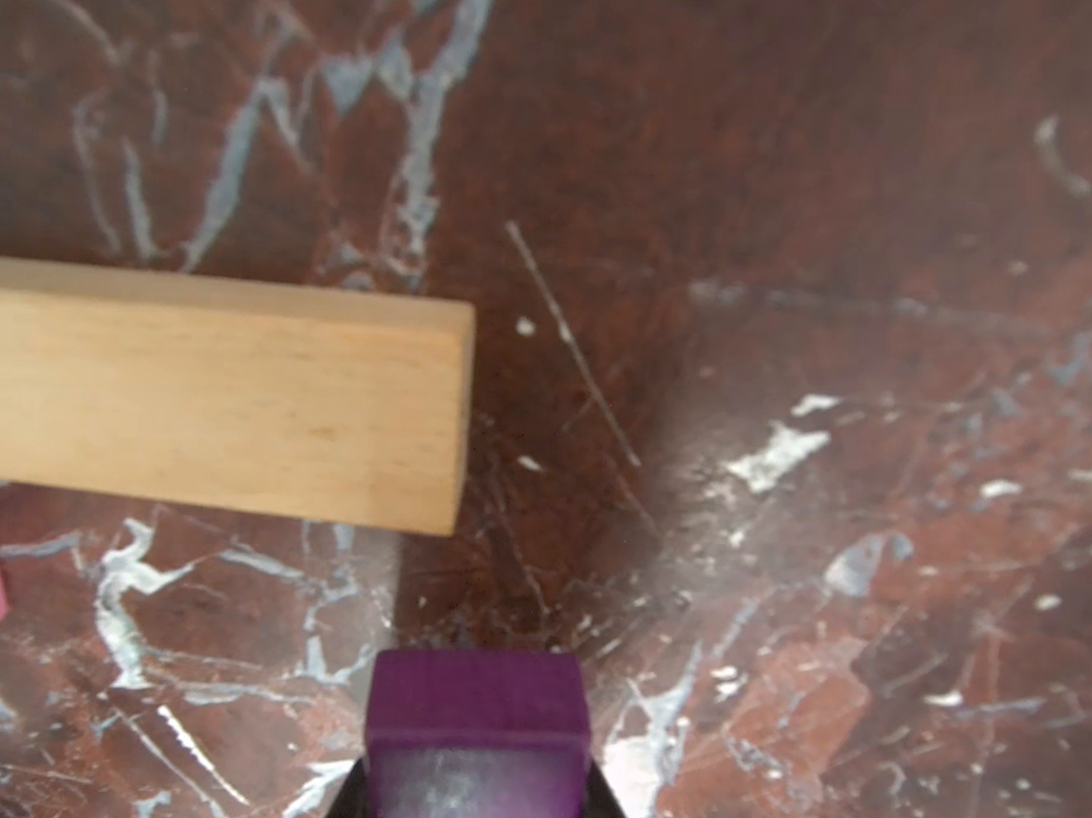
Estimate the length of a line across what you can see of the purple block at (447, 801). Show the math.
Physical size ~ 2.9 cm
Edge pixels: (372, 801), (581, 801)
Size in pixels = 581 - 372 = 209 px
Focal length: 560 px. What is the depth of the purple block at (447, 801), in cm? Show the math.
Distance = focal length * physical size / size in pixels = 560 * 2.9 / 209 = 7.8 cm
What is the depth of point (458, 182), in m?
0.066
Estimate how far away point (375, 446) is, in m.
0.066
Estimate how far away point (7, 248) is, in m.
0.076
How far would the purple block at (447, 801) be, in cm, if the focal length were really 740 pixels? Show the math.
Distance = focal length * physical size / size in pixels = 740 * 2.9 / 209 = 10.3 cm
